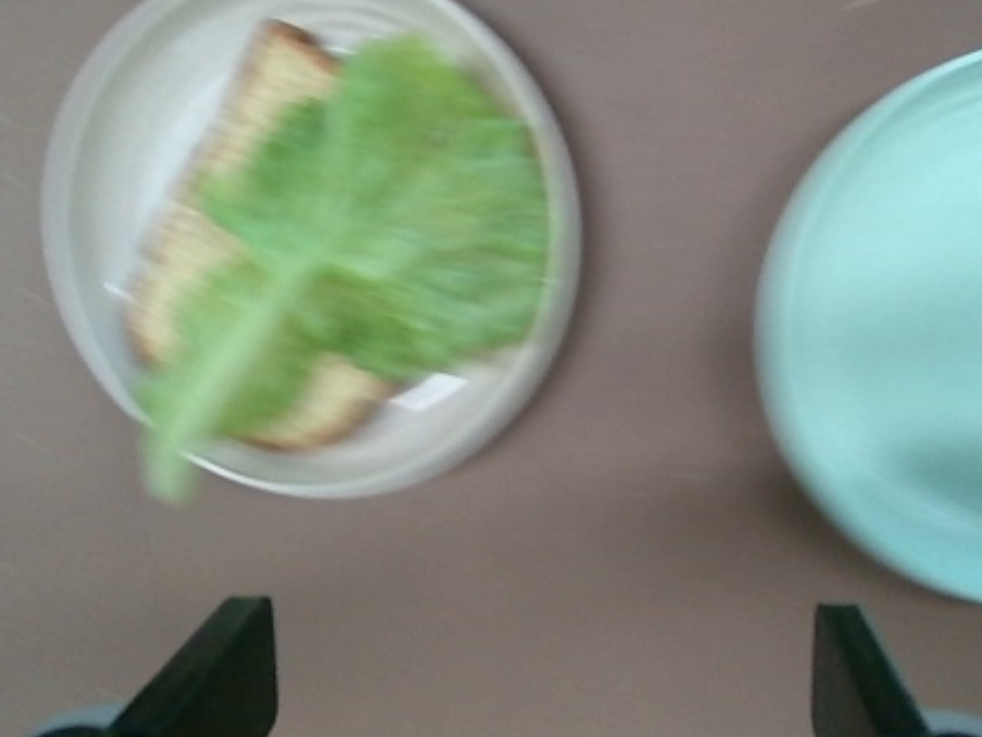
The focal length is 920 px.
With respect to the fingers, the beige plate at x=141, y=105 is located on the left.
With respect to the fingers, the lettuce leaf is located on the left.
The lateral move that lines the hand up with the bread is 10.6 centimeters to the left.
The approach-axis offset between the TCP and the beige plate is 20.3 centimeters.
Along where the gripper points, the separation between its tips and the bread is 18.5 centimeters.
The forward distance from the fingertips along the approach axis to the lettuce leaf is 16.2 centimeters.
